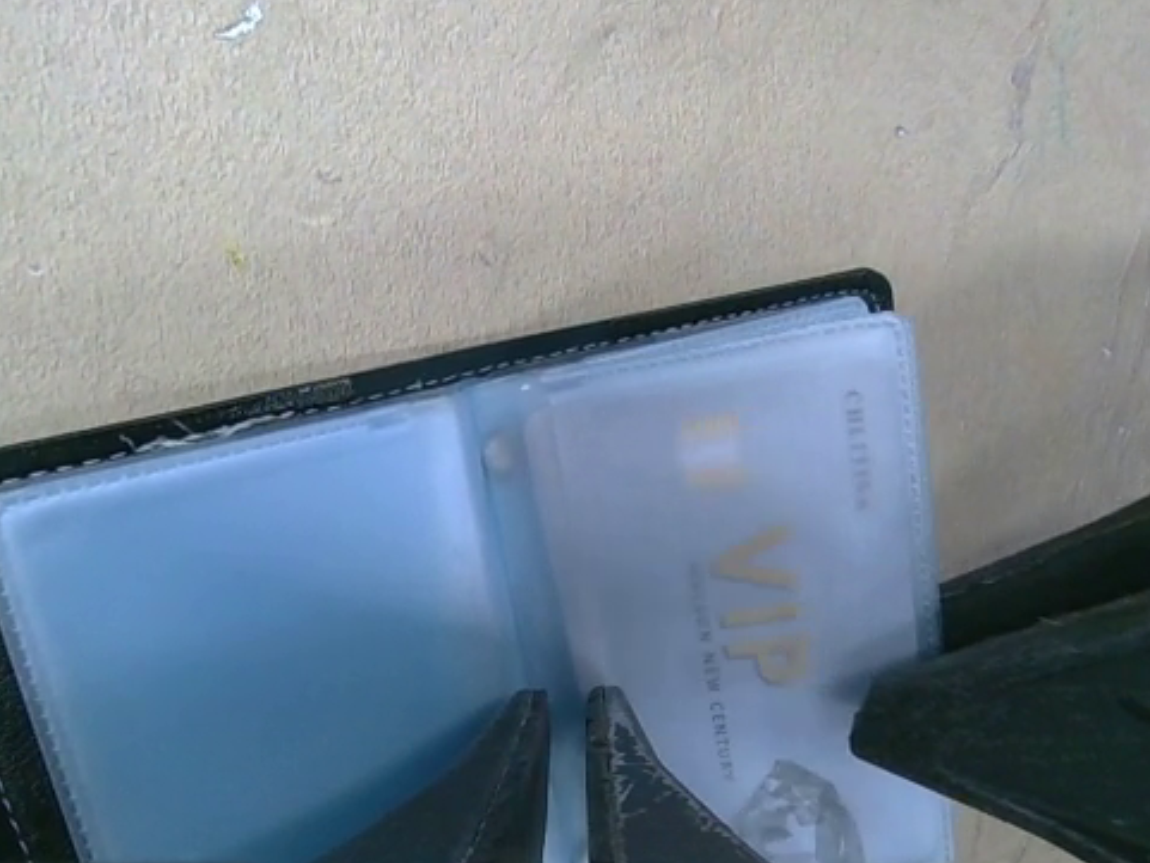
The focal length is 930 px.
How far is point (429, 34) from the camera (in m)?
0.131
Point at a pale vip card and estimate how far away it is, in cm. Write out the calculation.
Pixel: (730, 491)
Opposite edges: (568, 630), (932, 590)
Size in the image = √((932 − 568)² + (630 − 590)²) = 366 px
Actual size ≈ 5.6 cm
Depth = focal length × actual size ÷ size in the image = 930 × 5.6 ÷ 366 = 14.2 cm
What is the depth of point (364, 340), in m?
0.133
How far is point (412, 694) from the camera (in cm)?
13.2
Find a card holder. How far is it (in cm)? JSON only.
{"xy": [209, 641], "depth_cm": 11.7}
